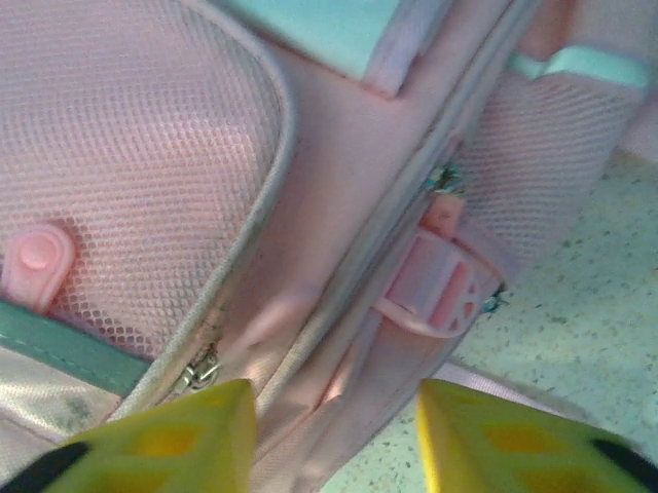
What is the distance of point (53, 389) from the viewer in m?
0.097

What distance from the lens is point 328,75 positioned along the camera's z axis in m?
0.111

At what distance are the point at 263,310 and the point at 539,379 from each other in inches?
6.23

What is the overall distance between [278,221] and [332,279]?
21 mm

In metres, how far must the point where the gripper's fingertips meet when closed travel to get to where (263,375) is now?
0.020

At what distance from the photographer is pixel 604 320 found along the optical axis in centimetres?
19.7

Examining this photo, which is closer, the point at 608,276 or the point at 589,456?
the point at 589,456

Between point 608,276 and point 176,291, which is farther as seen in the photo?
point 608,276

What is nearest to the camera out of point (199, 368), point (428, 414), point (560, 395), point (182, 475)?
point (182, 475)

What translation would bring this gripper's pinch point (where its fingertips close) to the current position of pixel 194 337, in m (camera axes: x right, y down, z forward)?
(-0.034, -0.014, 0.004)

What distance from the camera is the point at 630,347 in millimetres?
194

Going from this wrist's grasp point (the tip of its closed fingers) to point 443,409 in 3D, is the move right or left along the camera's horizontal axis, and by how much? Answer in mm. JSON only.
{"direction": "right", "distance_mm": 20}

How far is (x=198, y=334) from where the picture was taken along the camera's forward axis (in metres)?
0.098

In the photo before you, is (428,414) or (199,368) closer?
(428,414)

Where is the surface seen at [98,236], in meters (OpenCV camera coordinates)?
(-0.060, -0.004, 0.103)

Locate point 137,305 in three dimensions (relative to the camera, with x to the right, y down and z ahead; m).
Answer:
(-0.048, 0.014, 0.100)

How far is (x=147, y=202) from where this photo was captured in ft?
0.340

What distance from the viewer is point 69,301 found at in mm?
99

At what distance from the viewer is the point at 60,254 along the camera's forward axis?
100mm

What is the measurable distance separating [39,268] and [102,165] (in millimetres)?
30

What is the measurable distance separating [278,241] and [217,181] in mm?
22

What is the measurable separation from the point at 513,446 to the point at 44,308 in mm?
108

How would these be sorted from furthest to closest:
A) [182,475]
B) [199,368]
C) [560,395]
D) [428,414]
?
[560,395], [199,368], [428,414], [182,475]

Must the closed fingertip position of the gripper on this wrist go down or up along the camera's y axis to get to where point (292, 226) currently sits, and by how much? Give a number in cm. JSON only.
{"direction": "up", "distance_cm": 4.1}

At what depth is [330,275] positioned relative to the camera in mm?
101

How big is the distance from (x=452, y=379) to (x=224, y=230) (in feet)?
0.471

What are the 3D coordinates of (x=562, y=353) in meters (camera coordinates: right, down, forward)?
(0.114, 0.051, 0.195)
